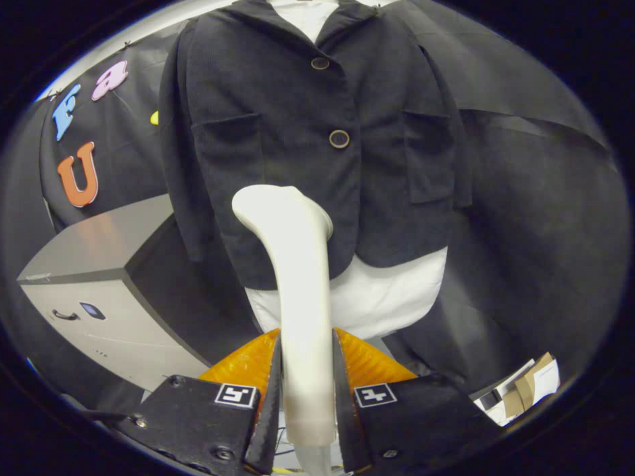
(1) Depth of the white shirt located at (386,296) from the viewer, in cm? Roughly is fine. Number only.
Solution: 32
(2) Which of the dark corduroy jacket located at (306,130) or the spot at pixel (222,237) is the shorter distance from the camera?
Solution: dark corduroy jacket located at (306,130)
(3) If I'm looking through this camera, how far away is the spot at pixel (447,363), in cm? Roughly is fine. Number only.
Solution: 70
